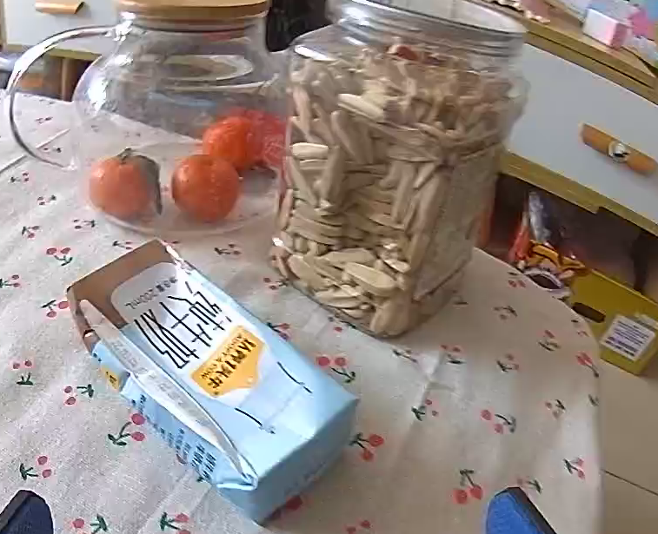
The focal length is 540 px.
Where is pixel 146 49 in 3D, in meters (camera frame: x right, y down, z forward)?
(-0.088, -0.113, 0.245)

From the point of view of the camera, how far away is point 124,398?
0.200 m

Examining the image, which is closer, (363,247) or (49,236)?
(363,247)

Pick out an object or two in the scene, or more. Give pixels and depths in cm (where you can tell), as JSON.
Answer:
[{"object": "glass teapot", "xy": [175, 110]}, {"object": "seed jar", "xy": [392, 161], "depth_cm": 21.4}, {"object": "blue milk carton", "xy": [218, 391], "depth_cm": 18.2}]

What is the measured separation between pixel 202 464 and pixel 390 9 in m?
0.177

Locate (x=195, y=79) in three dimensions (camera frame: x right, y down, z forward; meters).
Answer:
(-0.064, -0.095, 0.250)

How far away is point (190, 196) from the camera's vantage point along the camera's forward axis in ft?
0.927

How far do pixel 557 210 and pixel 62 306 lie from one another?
75.5 centimetres

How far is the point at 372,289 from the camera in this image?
24.0 cm

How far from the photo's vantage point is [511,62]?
0.650 feet

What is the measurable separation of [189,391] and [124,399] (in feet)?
0.122

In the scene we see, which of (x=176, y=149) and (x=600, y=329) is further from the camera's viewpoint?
(x=600, y=329)

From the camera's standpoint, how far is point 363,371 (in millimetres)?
233

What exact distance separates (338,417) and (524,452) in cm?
10.1

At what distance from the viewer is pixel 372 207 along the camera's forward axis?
233 mm

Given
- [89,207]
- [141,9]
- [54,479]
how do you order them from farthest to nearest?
[89,207]
[141,9]
[54,479]

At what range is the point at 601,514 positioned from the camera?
203mm

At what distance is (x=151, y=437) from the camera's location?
0.620 ft
